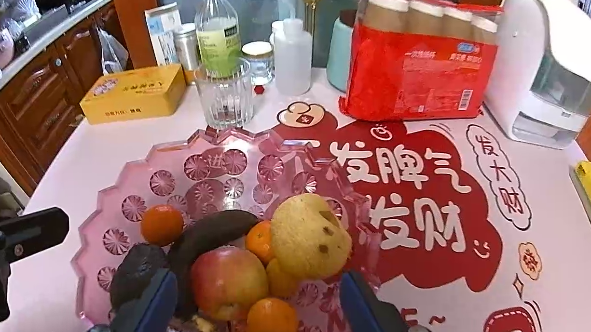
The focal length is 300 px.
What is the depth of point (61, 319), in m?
0.26
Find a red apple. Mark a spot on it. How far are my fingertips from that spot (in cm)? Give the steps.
Where the fingertips would meet: pixel (260, 277), depth ≈ 12.9 cm
Red apple: pixel (228, 280), depth ≈ 22.9 cm
Ahead = object depth − fingertip depth = 22.9 − 12.9 = 10.0 cm
Right of the fingertips ≈ -2.5 cm
Down from the fingertips ≈ 3.1 cm
Distance = √(ahead² + right² + down²) = √(10.0² + (-2.5)² + 3.1²) = 10.8 cm
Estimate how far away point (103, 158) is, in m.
0.42
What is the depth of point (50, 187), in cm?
39.2
